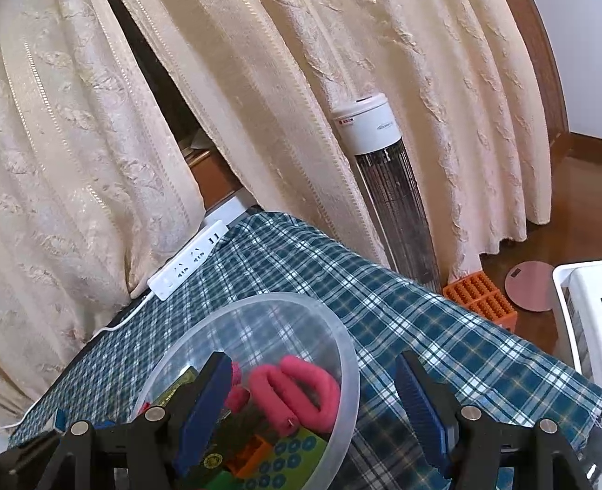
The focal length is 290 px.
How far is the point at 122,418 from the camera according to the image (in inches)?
10.27

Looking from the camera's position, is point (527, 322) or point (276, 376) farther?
point (527, 322)

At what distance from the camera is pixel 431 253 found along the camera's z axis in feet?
2.305

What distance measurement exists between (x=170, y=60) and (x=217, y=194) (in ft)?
1.049

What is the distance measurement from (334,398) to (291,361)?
1.93 inches

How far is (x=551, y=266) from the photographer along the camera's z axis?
861 millimetres

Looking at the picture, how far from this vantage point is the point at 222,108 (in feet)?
1.713

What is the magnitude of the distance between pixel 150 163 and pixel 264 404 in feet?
1.351

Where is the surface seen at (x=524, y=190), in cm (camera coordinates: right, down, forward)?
(93.1, -26.4, 92.7)

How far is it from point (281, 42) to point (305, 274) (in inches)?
15.38

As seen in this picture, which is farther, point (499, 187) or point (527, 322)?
point (499, 187)

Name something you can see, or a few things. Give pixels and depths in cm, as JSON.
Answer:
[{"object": "tall heater", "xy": [387, 175], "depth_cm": 57.2}, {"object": "orange block", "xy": [480, 299], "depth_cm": 83.6}]

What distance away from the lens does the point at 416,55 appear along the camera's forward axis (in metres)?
0.539

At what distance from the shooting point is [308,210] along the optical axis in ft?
2.021

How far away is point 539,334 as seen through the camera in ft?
2.348

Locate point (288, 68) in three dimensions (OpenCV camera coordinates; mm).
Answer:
(-24, -293, 410)

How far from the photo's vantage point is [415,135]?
69.5 centimetres

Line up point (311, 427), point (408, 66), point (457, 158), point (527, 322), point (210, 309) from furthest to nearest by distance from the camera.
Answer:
1. point (527, 322)
2. point (457, 158)
3. point (408, 66)
4. point (210, 309)
5. point (311, 427)
